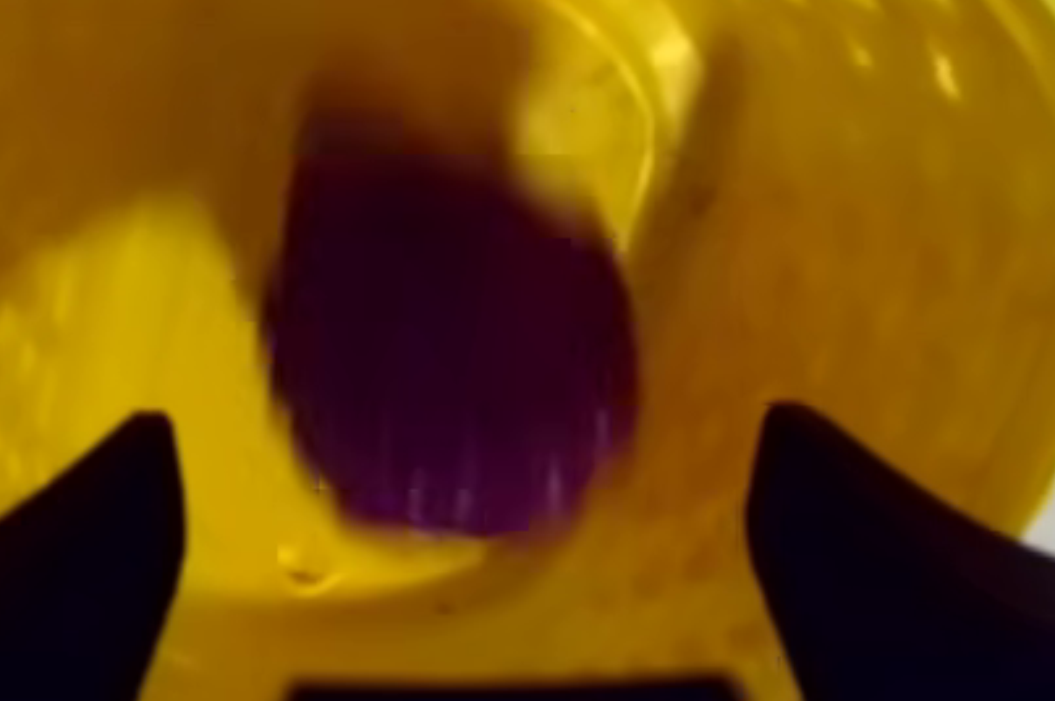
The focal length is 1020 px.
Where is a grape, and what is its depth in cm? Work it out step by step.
Position in the image: (446, 359)
Edges: (430, 530), (470, 169)
Size in pixels = sqrt((470 - 430)**2 + (530 - 169)**2) = 363 px
True size ~ 7.8 cm
Distance = focal length * true size / size in pixels = 1020 * 7.8 / 363 = 21.9 cm
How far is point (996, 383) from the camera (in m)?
0.14
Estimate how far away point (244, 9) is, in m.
0.22
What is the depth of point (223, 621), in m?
0.26
